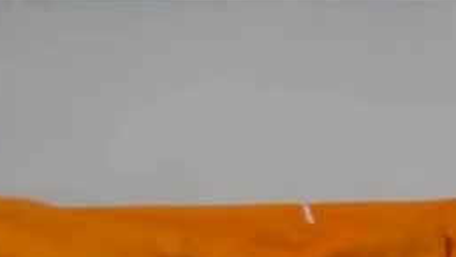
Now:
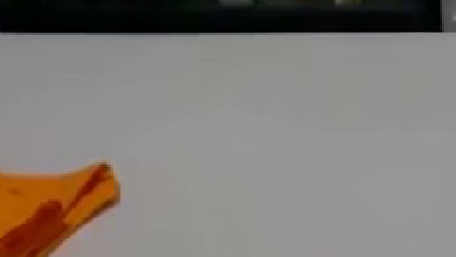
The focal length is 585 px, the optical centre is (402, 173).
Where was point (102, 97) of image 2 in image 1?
[83, 65]
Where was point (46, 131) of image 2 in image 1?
[28, 100]
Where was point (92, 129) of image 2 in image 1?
[73, 98]
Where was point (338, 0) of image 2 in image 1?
out of view
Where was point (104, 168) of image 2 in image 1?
hidden
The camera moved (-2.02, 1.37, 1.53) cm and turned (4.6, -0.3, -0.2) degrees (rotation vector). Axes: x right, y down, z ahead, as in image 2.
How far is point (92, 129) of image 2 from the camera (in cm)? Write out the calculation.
Match in image 1: (73, 98)
Lens distortion: small
With the camera's turn undone = (73, 98) rotated by (-4.6, 0.3, 0.2) degrees = (80, 144)
Shift in y = 144 - 129 = 15 px
Pixels from centre = 144 - 173 = -29 px
Depth = (focal length * move down - pixels from centre * move ahead) / shift = (585 * 1.37 - (-29) * 1.53) / 15 = (801.45 - (-44.37)) / 15 = 845.82 / 15 = 56.4 cm
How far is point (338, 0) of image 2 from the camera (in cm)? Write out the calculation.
Match in image 1: out of view, so can't triangulate
Depth by eye: about 180.6 cm
